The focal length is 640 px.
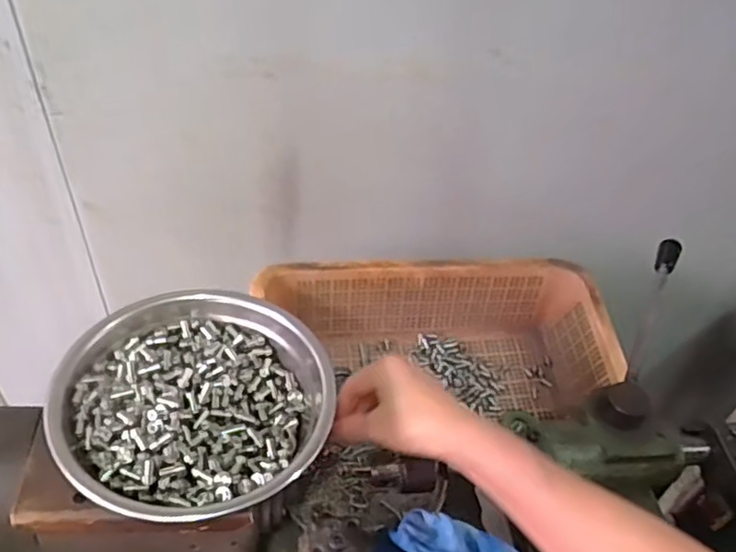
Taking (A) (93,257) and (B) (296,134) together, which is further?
(A) (93,257)

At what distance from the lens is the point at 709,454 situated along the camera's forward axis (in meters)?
0.52

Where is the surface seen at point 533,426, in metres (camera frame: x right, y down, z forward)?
(0.130, 0.121, 0.501)

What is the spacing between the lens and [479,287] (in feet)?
2.69

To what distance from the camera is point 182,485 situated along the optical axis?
1.202 ft

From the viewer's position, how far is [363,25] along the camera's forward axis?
72.4 centimetres

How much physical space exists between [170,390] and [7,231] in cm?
55.3

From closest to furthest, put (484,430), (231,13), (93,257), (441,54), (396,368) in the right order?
(484,430) → (396,368) → (231,13) → (441,54) → (93,257)

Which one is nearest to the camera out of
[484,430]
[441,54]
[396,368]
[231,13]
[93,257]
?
[484,430]

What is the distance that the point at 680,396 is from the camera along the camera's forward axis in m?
1.31

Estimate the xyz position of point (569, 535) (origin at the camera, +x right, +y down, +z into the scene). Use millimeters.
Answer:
(113, 148, 352)

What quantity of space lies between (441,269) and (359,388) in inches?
14.03

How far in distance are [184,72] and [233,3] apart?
0.09 meters

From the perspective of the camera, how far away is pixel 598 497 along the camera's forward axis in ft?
1.15

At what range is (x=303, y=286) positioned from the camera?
789mm

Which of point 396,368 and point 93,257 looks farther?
point 93,257

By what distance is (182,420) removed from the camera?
0.39 meters

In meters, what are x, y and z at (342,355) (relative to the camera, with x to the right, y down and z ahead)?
(-0.034, 0.108, 0.837)

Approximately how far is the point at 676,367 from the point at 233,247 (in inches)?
36.44

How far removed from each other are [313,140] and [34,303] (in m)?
0.48

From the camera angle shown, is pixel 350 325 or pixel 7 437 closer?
pixel 7 437

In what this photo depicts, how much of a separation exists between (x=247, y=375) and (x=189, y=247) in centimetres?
47.5

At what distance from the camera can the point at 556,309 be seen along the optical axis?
849mm
